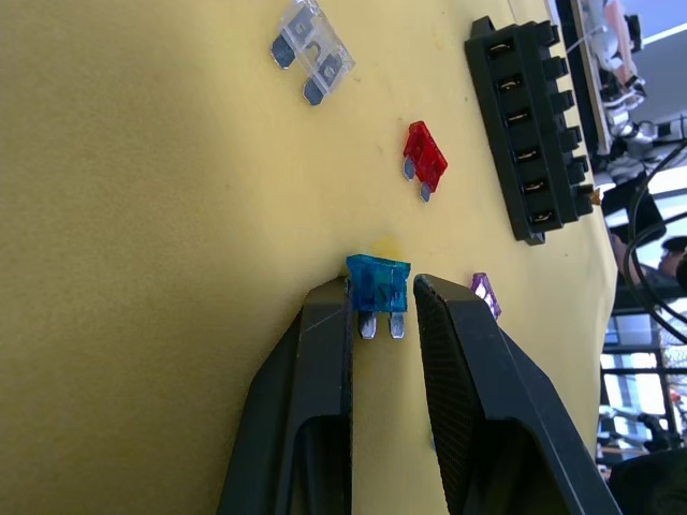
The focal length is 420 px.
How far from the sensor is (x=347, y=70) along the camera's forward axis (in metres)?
0.10

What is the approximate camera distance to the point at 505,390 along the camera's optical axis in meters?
0.06

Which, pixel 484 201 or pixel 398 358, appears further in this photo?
pixel 484 201

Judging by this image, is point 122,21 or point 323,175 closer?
point 122,21

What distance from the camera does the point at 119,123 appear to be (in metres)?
0.07

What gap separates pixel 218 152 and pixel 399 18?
10.3cm

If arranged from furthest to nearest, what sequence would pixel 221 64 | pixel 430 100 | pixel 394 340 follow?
pixel 430 100 > pixel 394 340 > pixel 221 64

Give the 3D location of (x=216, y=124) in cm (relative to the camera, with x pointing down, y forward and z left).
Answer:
(-2.5, 7.8, 2.4)

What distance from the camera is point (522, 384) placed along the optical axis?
6.2cm

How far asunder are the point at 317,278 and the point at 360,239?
20mm

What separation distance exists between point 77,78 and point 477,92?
17.7 centimetres

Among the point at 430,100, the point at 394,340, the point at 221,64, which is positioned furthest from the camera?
the point at 430,100

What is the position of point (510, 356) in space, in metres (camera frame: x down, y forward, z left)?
(0.016, 0.066, -0.026)

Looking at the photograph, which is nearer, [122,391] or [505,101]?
[122,391]

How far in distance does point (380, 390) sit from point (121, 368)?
0.06 meters

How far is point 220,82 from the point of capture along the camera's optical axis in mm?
80

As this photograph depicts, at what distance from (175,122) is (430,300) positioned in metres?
0.06

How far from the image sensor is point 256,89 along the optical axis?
87 millimetres

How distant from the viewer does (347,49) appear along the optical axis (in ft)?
0.37

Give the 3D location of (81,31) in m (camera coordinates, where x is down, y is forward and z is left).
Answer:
(-0.034, 0.063, 0.040)

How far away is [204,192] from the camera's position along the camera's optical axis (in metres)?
0.07

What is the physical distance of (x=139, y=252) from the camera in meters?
0.06

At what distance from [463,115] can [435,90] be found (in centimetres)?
2.7
